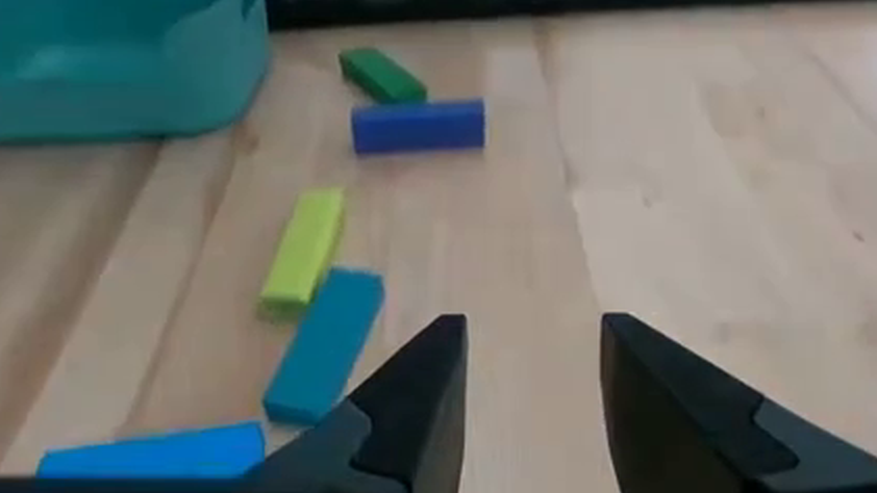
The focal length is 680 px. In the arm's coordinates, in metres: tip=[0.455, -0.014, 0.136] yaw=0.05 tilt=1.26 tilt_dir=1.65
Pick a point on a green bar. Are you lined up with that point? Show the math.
Green bar: pixel (382, 75)
Going straight down, the gripper lands: below the picture
Error right in the picture: about -0.075 m
Error up in the picture: about 0.324 m
Picture right, in the arm's axes = (cos(yaw), sin(yaw)) = (cos(0.05), sin(0.05)) = (0.999, 0.050)
Picture up, in the arm's axes = (-sin(yaw), cos(yaw)) = (-0.050, 0.999)
Move = error right * picture right + error up * picture up = -0.075 * (0.999, 0.050) + 0.324 * (-0.050, 0.999) = (-0.091, 0.320) m
New position = tip + move = (0.455, -0.014) + (-0.091, 0.320) = (0.364, 0.306) m
Distance to move = sqrt((-0.091)^2 + 0.320^2) = 0.333 m
Lined up (within 0.02 m)? 0.333 >= 0.02, so no
